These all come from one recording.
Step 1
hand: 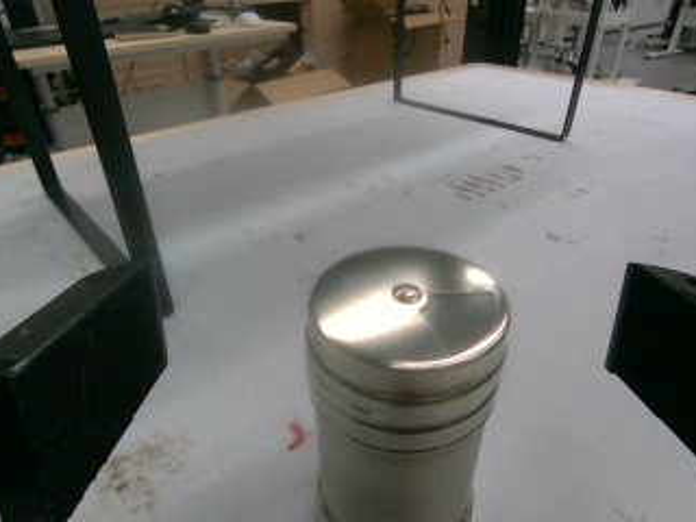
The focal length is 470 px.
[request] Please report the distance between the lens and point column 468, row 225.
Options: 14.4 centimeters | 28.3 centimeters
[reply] 28.3 centimeters
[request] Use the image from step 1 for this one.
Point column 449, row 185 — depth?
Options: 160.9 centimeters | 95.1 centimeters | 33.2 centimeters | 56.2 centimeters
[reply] 33.2 centimeters
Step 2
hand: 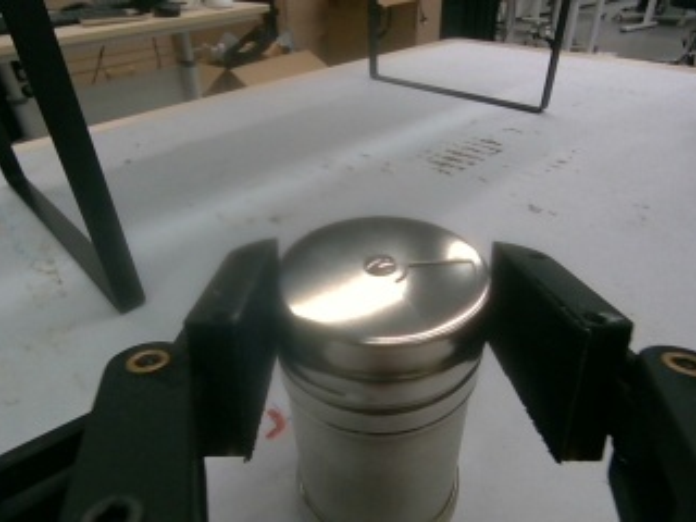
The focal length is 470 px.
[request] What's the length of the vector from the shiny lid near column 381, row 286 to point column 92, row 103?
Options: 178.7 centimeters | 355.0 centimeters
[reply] 178.7 centimeters
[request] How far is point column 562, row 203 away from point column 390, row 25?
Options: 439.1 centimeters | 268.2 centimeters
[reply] 268.2 centimeters
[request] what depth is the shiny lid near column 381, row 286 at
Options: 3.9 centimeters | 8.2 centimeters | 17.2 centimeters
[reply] 8.2 centimeters
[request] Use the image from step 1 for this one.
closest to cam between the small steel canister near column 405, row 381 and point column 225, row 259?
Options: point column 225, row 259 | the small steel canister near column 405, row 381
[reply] the small steel canister near column 405, row 381
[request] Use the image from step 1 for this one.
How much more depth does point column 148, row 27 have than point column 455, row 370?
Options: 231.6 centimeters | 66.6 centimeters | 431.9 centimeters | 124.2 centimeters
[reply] 124.2 centimeters
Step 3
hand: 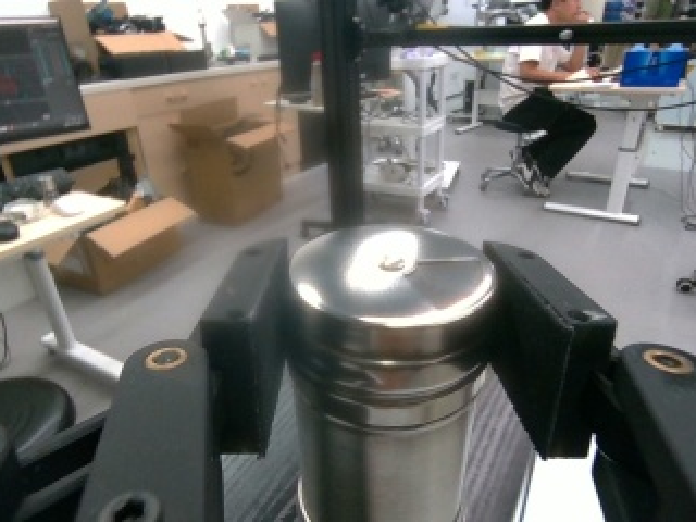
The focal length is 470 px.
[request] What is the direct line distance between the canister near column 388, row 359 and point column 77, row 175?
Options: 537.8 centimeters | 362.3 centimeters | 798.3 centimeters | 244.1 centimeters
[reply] 244.1 centimeters
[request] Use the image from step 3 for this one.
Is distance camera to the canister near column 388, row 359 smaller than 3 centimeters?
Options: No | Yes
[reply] No
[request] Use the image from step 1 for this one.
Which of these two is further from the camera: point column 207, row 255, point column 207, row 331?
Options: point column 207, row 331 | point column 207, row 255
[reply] point column 207, row 255
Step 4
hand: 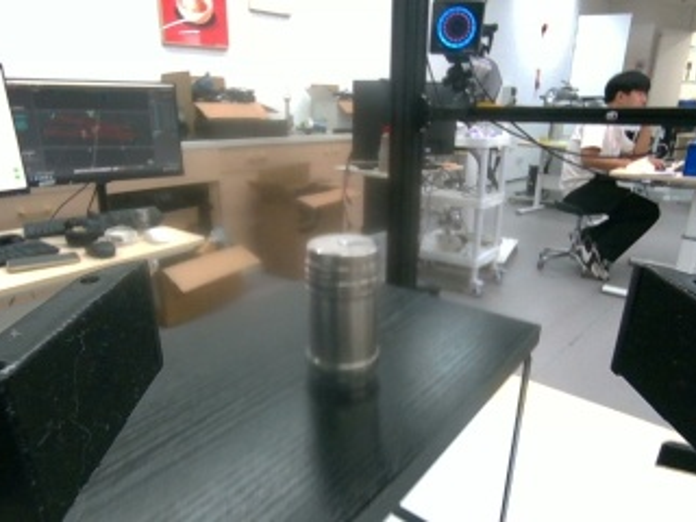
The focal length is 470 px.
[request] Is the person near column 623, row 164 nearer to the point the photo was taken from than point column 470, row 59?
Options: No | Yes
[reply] No
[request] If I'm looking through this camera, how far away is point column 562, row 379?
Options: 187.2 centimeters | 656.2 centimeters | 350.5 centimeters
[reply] 187.2 centimeters
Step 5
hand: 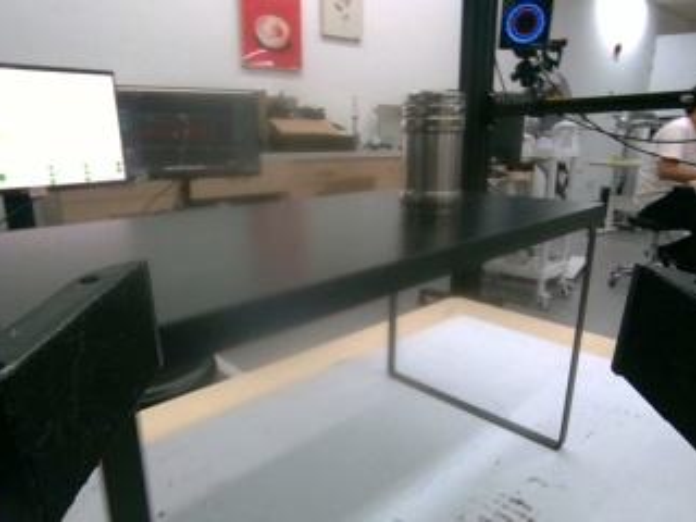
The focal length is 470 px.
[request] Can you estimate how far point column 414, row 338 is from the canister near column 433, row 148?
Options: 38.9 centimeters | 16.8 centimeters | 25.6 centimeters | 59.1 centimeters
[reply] 38.9 centimeters
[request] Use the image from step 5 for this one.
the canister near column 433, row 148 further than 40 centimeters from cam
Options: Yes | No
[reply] No
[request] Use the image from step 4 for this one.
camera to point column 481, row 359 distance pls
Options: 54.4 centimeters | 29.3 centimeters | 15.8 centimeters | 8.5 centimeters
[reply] 29.3 centimeters
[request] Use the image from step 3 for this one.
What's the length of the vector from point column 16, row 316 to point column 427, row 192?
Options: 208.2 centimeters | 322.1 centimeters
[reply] 208.2 centimeters
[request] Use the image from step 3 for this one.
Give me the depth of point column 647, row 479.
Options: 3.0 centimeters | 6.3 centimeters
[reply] 6.3 centimeters
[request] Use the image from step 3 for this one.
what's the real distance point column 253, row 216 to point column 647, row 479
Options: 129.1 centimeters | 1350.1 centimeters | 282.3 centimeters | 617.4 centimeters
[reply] 282.3 centimeters
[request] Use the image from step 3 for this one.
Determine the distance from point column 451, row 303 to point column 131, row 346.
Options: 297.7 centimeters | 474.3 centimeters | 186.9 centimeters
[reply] 186.9 centimeters
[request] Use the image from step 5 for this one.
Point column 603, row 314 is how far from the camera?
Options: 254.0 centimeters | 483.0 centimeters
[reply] 254.0 centimeters
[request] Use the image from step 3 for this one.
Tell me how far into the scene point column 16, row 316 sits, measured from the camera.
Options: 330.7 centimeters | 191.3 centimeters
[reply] 191.3 centimeters
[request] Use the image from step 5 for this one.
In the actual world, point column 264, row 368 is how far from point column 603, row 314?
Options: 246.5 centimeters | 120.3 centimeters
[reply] 246.5 centimeters
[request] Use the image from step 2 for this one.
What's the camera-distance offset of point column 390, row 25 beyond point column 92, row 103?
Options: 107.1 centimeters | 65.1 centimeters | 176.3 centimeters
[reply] 107.1 centimeters
